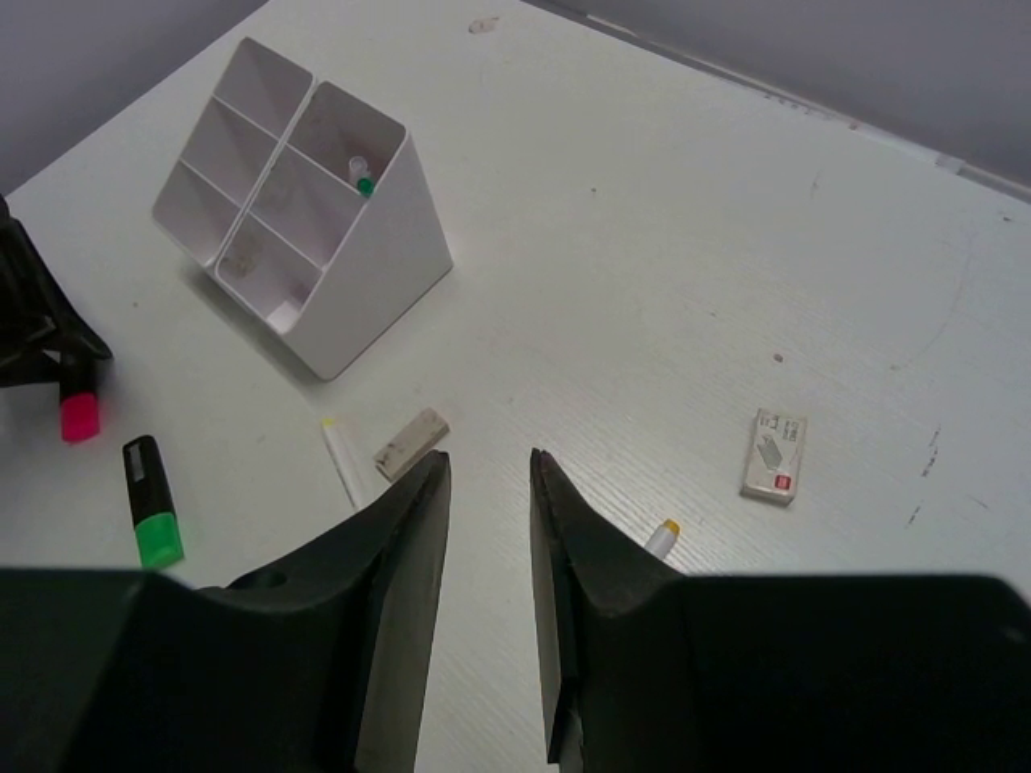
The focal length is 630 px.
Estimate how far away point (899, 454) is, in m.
0.39
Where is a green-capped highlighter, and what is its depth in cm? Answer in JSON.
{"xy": [158, 543], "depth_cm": 42.5}
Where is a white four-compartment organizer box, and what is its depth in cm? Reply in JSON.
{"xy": [295, 144], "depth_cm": 44.4}
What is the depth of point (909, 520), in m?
0.37
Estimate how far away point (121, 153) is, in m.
0.65
